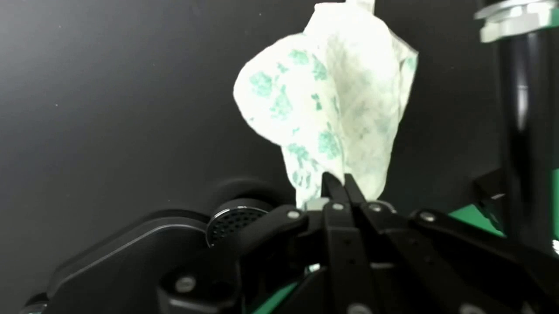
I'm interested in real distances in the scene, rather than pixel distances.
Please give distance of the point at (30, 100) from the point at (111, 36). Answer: about 10.8cm
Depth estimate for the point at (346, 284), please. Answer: about 7.8cm
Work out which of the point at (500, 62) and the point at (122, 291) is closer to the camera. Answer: the point at (500, 62)
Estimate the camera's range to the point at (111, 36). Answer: about 27.8cm
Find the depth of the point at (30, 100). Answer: about 30.5cm
